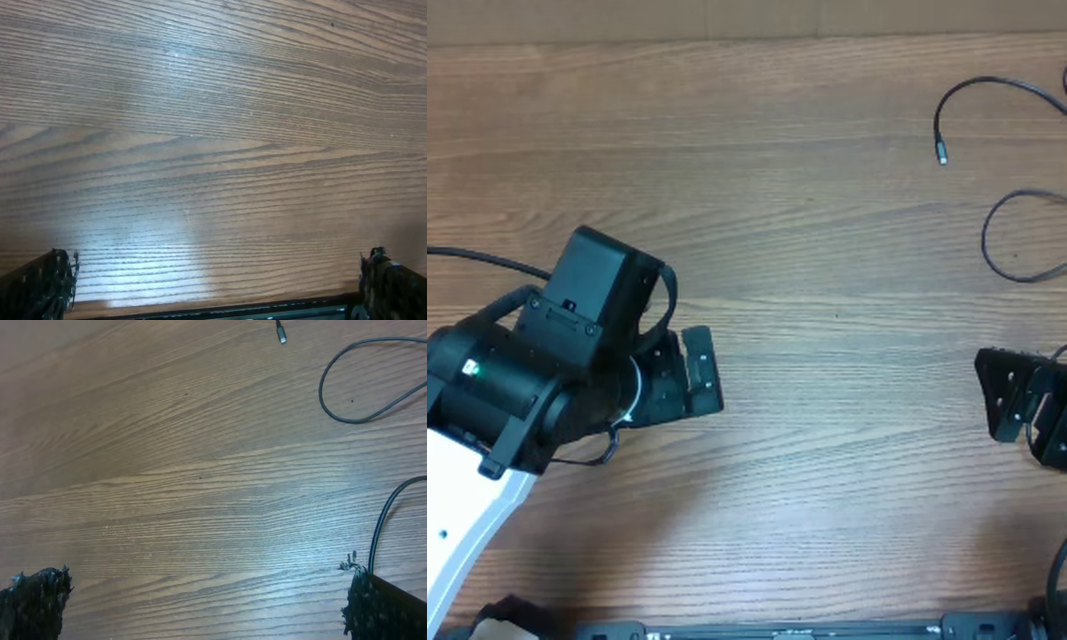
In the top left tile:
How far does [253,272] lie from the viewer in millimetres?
373

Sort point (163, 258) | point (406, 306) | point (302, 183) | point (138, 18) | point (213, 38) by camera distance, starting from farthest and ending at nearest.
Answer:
point (302, 183) → point (163, 258) → point (213, 38) → point (138, 18) → point (406, 306)

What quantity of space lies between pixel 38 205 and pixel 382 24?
41.8cm

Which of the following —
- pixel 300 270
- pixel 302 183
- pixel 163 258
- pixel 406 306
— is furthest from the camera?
pixel 300 270

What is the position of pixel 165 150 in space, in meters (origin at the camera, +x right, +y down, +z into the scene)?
(-0.049, -0.010, 0.313)

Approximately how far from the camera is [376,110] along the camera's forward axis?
0.367 metres

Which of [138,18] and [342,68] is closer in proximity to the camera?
[138,18]

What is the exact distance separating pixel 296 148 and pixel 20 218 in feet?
0.965

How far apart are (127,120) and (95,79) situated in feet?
0.153

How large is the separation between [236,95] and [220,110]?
2.3cm

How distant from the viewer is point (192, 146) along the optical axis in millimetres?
319

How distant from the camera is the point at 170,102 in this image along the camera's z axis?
304mm

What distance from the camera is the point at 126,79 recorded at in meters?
0.289

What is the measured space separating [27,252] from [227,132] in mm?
232

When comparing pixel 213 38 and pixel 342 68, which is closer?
pixel 213 38

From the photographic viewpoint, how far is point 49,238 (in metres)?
0.303

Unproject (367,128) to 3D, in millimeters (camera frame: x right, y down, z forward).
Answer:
(191, -39, 370)

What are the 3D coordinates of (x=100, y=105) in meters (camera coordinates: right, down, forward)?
(-0.106, -0.051, 0.288)

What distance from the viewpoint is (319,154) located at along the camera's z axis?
36.0 cm

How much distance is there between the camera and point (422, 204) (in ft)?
1.380

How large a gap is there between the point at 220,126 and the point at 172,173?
70 mm

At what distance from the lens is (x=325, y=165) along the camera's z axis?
1.199ft

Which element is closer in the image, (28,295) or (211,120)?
(28,295)
